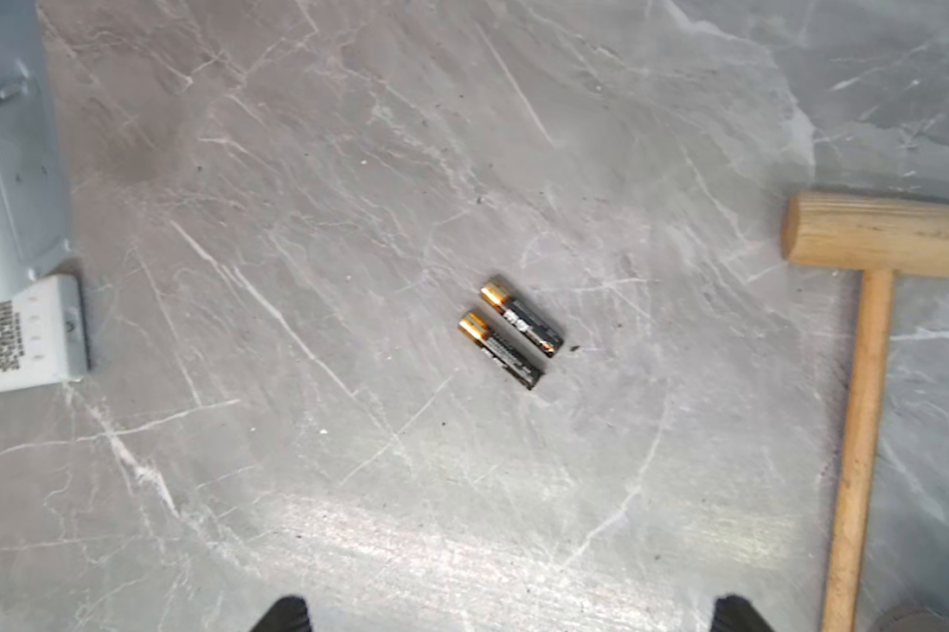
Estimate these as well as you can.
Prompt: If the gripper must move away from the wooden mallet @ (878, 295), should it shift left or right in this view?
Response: Left

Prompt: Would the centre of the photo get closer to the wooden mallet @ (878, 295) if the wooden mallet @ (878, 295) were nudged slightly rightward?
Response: No

